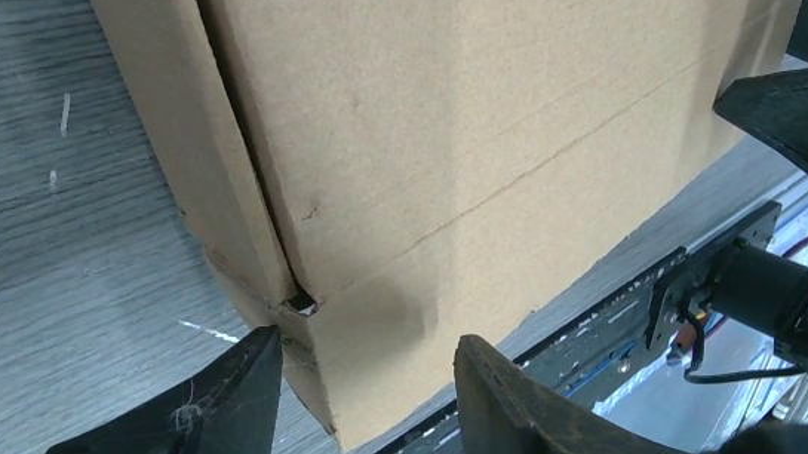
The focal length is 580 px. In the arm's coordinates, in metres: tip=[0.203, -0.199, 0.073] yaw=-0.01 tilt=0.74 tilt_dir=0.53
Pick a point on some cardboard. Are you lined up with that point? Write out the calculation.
Cardboard: at (415, 113)
Going straight down, the gripper lands at: (362, 334)
Gap right in the image ≈ 0.007 m
Gap up in the image ≈ 0.058 m
Image right, in the arm's axes = (cos(yaw), sin(yaw)) = (cos(-0.01), sin(-0.01)) = (1.000, -0.010)
Image up, in the arm's axes = (-sin(yaw), cos(yaw)) = (0.010, 1.000)
Move = gap right * image right + gap up * image up = 0.007 * (1.000, -0.010) + 0.058 * (0.010, 1.000) = (0.008, 0.058) m
Goal = tip + move = (0.203, -0.199) + (0.008, 0.058) = (0.211, -0.141) m
Length of the move = sqrt(0.008^2 + 0.058^2) = 0.059 m
Lined up (within 0.02 m)? 0.059 >= 0.02, so no
